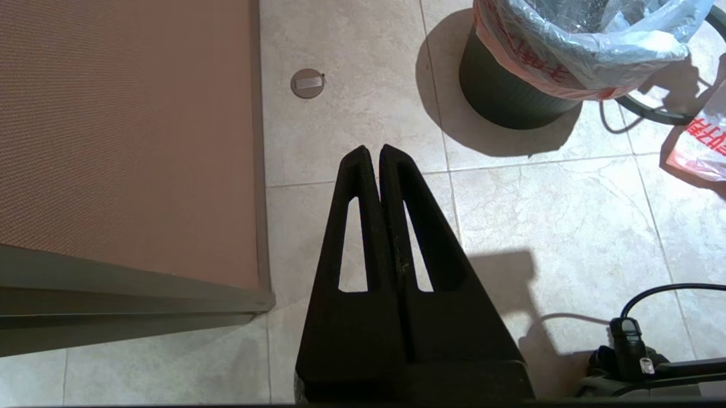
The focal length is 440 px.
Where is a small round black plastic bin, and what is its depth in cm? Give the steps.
Location: (504, 98)
Edge pixels: (461, 60), (551, 122)
Size in the image = √((551 − 461)² + (122 − 60)²) = 109 px
Actual size ≈ 17.8 cm
Depth = focal length × actual size ÷ size in the image = 440 × 17.8 ÷ 109 = 71.9 cm
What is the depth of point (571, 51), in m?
0.448
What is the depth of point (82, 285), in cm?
20.1
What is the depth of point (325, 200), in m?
0.705
